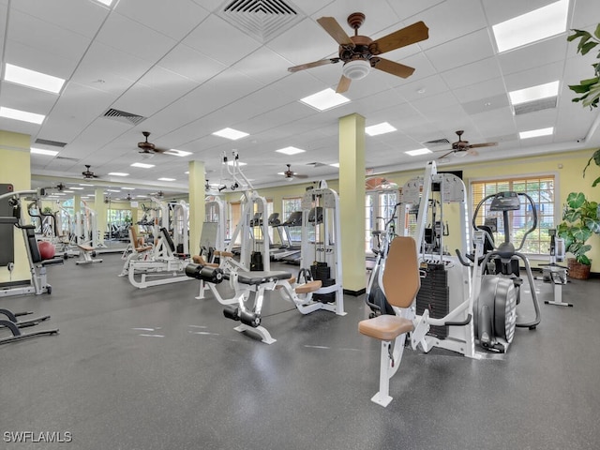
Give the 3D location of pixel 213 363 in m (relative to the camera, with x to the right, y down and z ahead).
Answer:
(-0.78, 1.25, 2.61)

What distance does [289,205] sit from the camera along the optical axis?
1249 cm

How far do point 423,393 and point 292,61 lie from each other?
3.44 meters

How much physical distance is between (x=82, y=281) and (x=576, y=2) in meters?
8.67

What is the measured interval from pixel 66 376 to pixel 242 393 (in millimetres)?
1528

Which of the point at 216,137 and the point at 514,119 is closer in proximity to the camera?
the point at 514,119

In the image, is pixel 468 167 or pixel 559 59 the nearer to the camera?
pixel 559 59

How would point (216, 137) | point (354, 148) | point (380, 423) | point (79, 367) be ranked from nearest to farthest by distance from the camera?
point (380, 423) → point (79, 367) → point (354, 148) → point (216, 137)

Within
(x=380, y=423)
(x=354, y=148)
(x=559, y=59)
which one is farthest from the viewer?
(x=354, y=148)

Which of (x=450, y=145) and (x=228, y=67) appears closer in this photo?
(x=228, y=67)

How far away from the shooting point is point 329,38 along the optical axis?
2873 millimetres

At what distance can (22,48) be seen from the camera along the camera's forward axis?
301 centimetres

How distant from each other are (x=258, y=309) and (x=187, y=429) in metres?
1.39

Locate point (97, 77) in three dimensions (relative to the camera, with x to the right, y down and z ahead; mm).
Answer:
(-2539, -1847, 3609)

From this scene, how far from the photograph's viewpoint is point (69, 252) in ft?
36.1

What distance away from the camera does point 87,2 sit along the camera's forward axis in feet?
7.80

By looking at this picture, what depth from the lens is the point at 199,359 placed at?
2688mm

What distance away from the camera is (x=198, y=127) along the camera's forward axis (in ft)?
18.1

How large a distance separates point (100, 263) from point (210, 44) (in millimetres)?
8818

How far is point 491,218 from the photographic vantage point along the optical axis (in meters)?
6.36

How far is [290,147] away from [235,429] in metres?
6.03

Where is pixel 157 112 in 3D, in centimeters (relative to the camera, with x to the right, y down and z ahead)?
(-235, -186, 474)

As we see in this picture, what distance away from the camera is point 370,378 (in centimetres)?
233
